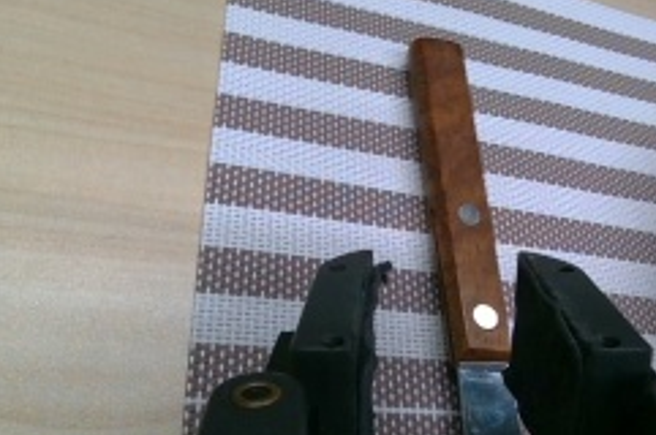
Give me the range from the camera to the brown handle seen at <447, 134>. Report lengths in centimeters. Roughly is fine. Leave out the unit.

16

